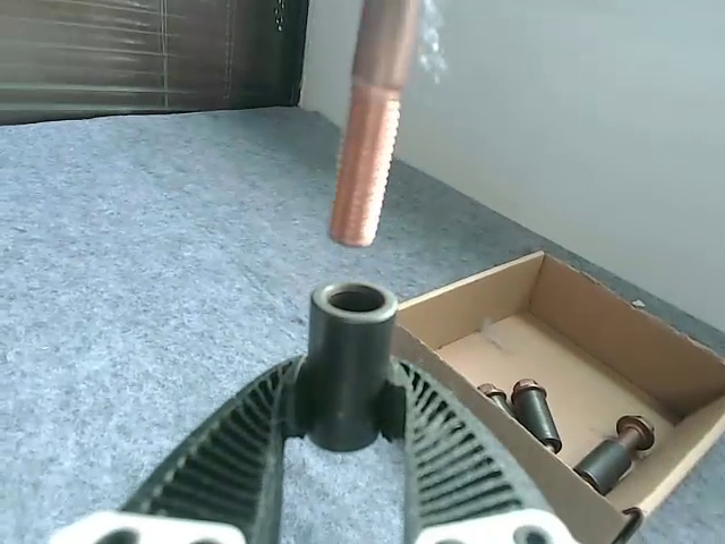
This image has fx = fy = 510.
The sleeve — how wide is it in reality? Tell me briefly. 1.7 centimetres
How far is the sleeve at (351, 364) to the bolt at (366, 125)? Tell me briefly. Best guess: 4.7 centimetres.
how long is the sleeve
Tell me briefly. I'd put the sleeve at 3.7 centimetres.
